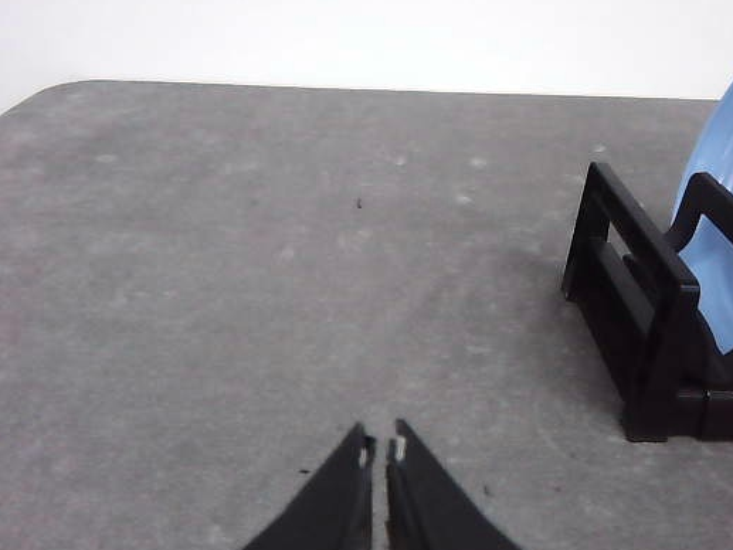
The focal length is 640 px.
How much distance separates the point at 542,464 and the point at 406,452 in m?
0.17

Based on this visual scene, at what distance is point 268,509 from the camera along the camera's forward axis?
0.24 meters

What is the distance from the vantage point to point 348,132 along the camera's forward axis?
593 mm

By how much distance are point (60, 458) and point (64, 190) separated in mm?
273

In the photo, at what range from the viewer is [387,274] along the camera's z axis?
38.8 centimetres

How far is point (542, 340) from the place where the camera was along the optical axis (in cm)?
33.4

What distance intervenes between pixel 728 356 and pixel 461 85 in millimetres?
491

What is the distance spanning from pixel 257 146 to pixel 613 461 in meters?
0.40

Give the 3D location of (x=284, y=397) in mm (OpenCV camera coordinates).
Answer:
(-38, 57, 296)

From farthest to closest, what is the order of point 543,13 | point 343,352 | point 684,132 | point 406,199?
point 543,13 → point 684,132 → point 406,199 → point 343,352

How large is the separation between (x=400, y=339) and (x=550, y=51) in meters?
0.47

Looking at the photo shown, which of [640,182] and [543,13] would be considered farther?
[543,13]

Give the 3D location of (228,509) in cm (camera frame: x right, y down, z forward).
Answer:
(-5.2, 8.9, 24.4)

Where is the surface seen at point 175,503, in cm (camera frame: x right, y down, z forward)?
(-7.3, 8.7, 24.6)

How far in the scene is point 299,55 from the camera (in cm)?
69.6

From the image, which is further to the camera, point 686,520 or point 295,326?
point 295,326

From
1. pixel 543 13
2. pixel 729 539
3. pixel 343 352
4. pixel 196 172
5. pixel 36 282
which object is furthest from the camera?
pixel 543 13

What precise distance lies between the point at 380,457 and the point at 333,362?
0.684 feet

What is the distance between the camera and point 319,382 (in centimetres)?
30.5

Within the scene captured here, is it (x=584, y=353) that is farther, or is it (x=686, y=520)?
(x=584, y=353)

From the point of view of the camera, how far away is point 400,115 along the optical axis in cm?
63.4

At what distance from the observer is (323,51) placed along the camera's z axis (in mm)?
693

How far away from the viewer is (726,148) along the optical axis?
357 millimetres
